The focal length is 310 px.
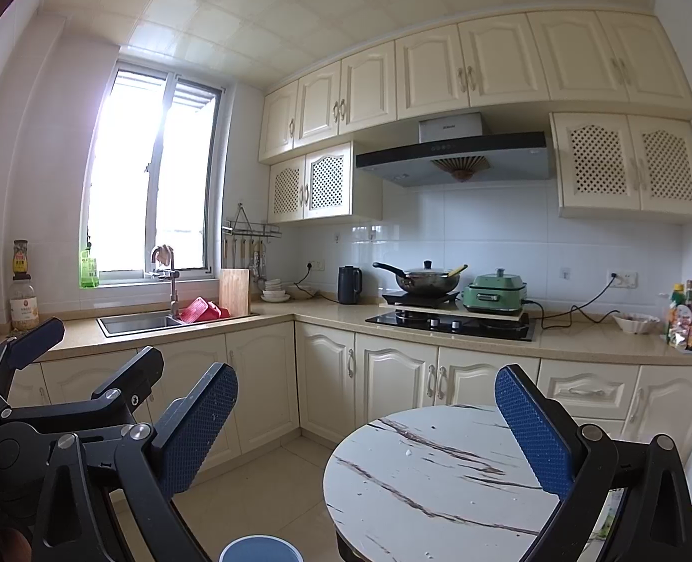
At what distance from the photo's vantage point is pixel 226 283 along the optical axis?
5.555 feet

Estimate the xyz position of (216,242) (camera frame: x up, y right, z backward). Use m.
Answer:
(0.251, -0.867, -1.924)

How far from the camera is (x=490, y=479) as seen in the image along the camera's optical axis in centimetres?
44.0

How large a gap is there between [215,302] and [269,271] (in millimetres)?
522

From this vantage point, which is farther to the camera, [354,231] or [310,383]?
[354,231]

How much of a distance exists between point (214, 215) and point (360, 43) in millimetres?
1482

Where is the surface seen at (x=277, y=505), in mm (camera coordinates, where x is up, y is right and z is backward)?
(-1034, -330, -1128)

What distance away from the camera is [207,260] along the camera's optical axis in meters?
1.947

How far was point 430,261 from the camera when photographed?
5.315ft

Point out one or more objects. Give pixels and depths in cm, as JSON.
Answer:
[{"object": "wok", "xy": [425, 278], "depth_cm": 139.1}, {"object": "hob", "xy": [452, 325], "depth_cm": 126.3}, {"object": "L-shaped counter", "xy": [592, 343], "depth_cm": 91.2}, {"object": "round marble table", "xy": [442, 485], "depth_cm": 44.6}, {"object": "sink", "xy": [137, 323], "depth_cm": 125.4}]

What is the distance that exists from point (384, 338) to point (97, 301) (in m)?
1.481

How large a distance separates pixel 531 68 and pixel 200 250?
217.7cm

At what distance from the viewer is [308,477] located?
1.364m

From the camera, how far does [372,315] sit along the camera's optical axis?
1.663m

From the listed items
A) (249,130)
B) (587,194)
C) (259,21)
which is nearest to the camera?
(587,194)

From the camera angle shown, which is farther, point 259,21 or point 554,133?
point 259,21

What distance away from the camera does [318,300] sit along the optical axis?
2137 mm

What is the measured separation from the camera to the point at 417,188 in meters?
1.826
